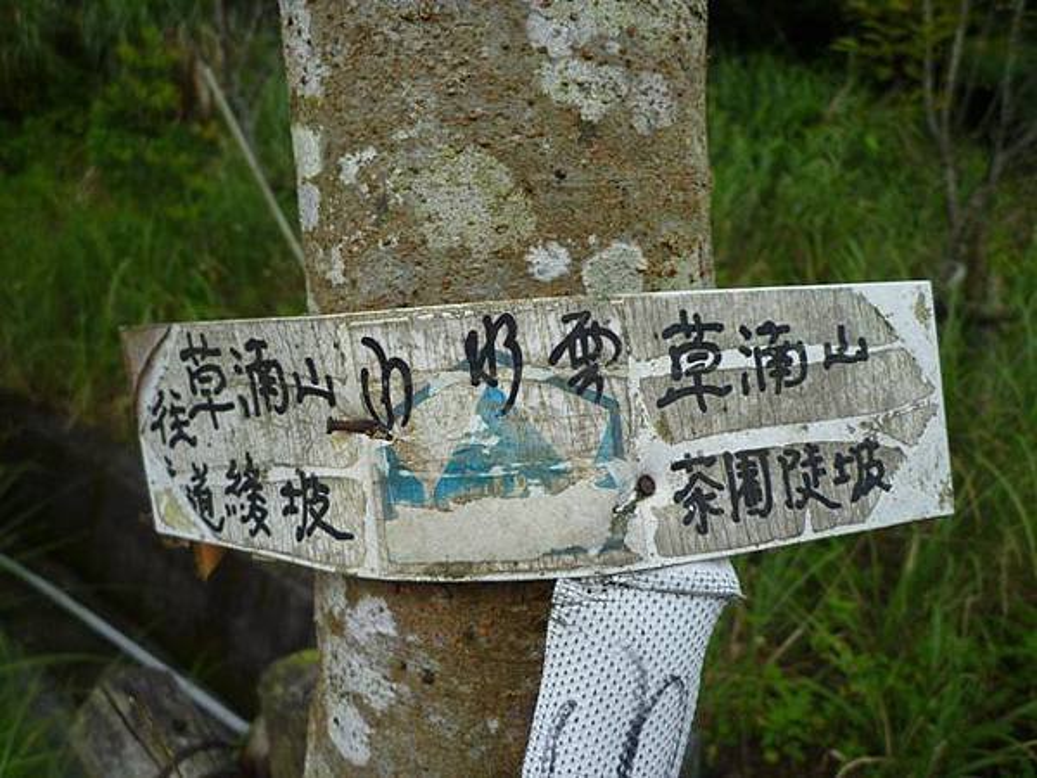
[request] Distance of the thin twig at (254, 166) from the lens, in feet?
[reply] About 6 feet
